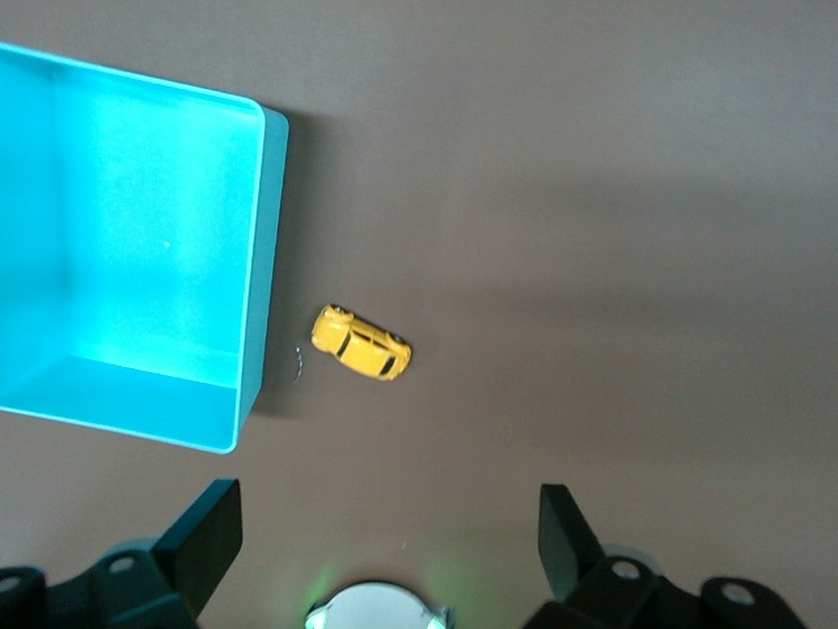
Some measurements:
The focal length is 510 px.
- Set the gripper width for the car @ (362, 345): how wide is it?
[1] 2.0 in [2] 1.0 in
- 1
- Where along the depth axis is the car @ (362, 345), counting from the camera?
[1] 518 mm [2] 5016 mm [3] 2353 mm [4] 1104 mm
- 1
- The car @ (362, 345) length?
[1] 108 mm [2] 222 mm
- 1
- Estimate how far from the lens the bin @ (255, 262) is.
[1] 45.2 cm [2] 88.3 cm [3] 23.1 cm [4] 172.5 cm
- 1
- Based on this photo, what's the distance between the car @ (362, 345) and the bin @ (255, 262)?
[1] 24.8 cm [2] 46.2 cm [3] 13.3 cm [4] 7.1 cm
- 3
